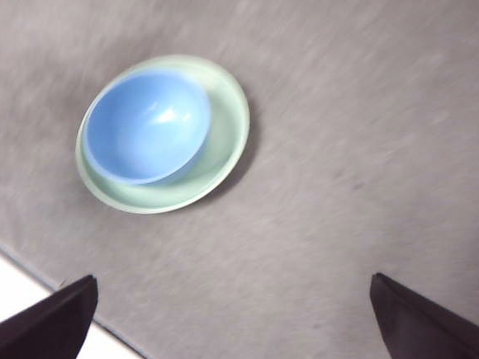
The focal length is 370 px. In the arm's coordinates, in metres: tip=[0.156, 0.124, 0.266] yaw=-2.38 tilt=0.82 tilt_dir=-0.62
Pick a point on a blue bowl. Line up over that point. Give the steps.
Blue bowl: at (149, 121)
Going straight down, the gripper lands at: (287, 340)
Offset right in the picture ≈ -0.146 m
Offset up in the picture ≈ 0.240 m
Picture right, in the arm's axes = (cos(yaw), sin(yaw)) = (cos(-2.38), sin(-2.38)) = (-0.724, -0.690)
Picture up, in the arm's axes = (-sin(yaw), cos(yaw)) = (0.690, -0.724)
Move = offset right × picture right + offset up × picture up = -0.146 × (-0.724, -0.690) + 0.240 × (0.690, -0.724) = (0.271, -0.073) m
Goal = tip + move = (0.156, 0.124) + (0.271, -0.073) = (0.427, 0.051) m
Distance to move = √(0.271² + (-0.073)²) = 0.281 m
Already lined up (within 0.02 m)? 0.281 ≥ 0.02, so no
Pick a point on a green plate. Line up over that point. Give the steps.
Green plate: at (225, 140)
Going straight down, the gripper lands at: (287, 340)
Offset right in the picture ≈ -0.057 m
Offset up in the picture ≈ 0.214 m
Picture right, in the arm's axes = (cos(yaw), sin(yaw)) = (cos(-2.38), sin(-2.38)) = (-0.724, -0.690)
Picture up, in the arm's axes = (-sin(yaw), cos(yaw)) = (0.690, -0.724)
Move = offset right × picture right + offset up × picture up = -0.057 × (-0.724, -0.690) + 0.214 × (0.690, -0.724) = (0.189, -0.116) m
Goal = tip + move = (0.156, 0.124) + (0.189, -0.116) = (0.345, 0.008) m
Distance to move = √(0.189² + (-0.116)²) = 0.222 m
Already lined up (within 0.02 m)? 0.222 ≥ 0.02, so no
